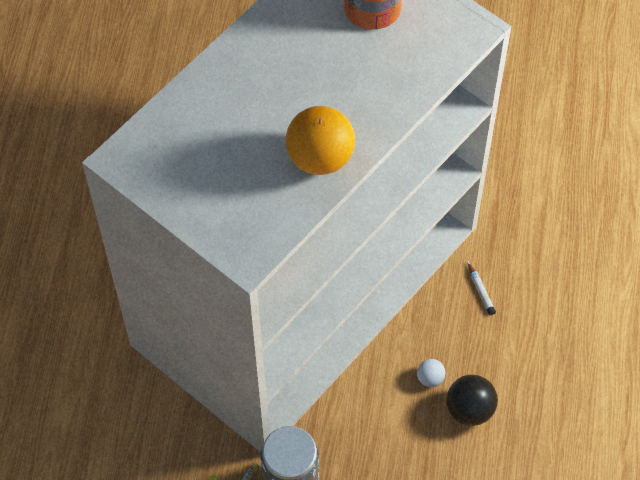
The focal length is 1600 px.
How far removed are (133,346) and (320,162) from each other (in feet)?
2.036

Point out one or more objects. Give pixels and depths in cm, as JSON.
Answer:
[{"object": "ball", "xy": [472, 400], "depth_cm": 218.7}]

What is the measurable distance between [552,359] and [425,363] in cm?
18.9

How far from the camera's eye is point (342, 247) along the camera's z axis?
6.510 feet

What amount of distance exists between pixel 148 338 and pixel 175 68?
518 mm

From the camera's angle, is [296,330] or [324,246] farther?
[296,330]

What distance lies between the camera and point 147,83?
98.95 inches

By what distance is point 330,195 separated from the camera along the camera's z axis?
1.827 metres

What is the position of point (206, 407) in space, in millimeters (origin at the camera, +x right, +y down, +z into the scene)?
(-160, 236, 2255)

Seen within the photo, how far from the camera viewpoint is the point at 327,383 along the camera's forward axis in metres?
2.260

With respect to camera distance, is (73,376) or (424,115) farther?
(73,376)

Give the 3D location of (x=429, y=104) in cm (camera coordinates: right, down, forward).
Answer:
(12.9, -15.9, 188.4)

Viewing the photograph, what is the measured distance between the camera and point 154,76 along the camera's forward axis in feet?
8.265

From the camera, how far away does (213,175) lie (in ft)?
6.036

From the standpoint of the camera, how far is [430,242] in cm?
236.5

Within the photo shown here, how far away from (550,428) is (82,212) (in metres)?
0.763

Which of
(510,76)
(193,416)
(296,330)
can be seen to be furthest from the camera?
(510,76)

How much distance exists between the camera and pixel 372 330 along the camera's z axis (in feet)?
7.542
